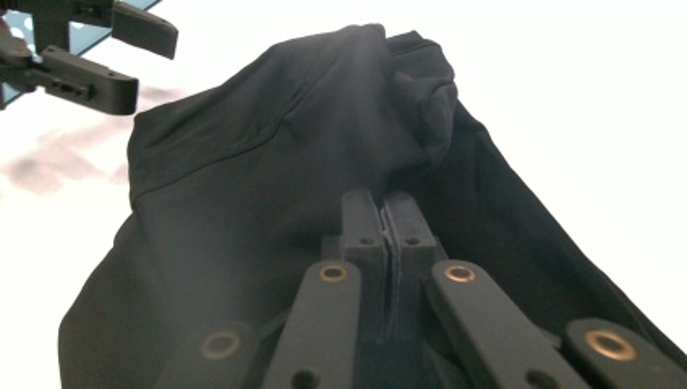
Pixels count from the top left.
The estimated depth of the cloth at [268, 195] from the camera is 6.8 inches.
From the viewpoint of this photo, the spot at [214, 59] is 10.8 inches away.
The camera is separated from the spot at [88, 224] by 8.0 inches.
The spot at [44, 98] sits 11.8 inches from the camera.
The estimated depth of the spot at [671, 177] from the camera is 5.8 inches.
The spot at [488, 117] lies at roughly 7.3 inches from the camera.
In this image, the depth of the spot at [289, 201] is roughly 6.6 inches.
